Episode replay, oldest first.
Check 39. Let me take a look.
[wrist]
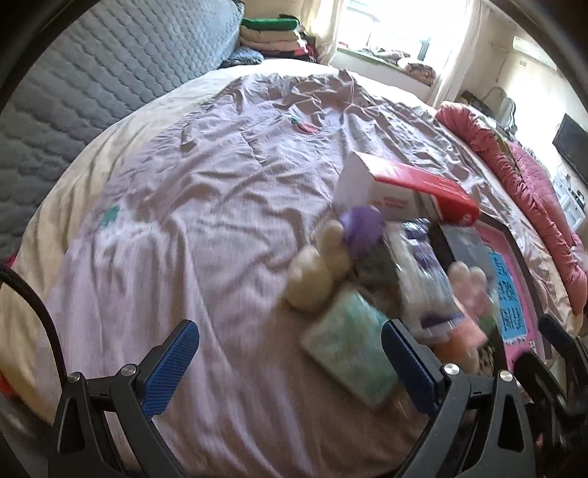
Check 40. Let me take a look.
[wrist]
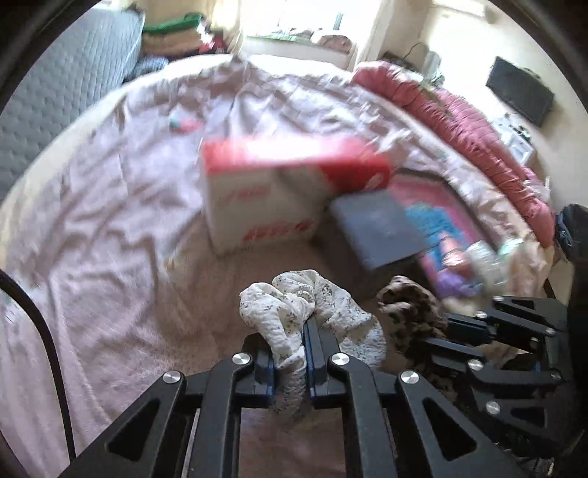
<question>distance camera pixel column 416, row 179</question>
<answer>33 centimeters</answer>
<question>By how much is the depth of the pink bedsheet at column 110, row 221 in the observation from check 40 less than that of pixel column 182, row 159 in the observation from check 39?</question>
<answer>8 centimeters</answer>
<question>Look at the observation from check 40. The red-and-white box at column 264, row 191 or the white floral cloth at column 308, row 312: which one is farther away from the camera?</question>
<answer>the red-and-white box</answer>
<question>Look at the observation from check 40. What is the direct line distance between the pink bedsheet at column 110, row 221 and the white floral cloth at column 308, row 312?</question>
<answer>22 centimeters</answer>
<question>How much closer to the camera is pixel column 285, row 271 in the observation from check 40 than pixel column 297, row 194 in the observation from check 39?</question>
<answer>7 centimeters</answer>
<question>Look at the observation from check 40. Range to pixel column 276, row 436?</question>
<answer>11 centimeters</answer>
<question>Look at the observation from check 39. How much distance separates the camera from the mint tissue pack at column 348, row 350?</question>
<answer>14 centimeters</answer>
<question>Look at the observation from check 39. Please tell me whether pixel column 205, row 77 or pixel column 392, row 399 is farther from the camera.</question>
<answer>pixel column 205, row 77</answer>
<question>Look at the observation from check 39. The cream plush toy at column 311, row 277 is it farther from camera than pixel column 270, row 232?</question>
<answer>no</answer>
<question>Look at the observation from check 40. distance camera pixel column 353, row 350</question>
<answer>11 centimeters</answer>
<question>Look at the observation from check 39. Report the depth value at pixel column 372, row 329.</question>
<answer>14 centimeters</answer>
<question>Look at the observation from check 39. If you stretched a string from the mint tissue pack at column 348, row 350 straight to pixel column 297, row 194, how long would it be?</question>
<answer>19 centimeters</answer>
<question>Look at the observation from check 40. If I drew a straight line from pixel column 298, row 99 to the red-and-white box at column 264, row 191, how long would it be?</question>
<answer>50 centimeters</answer>
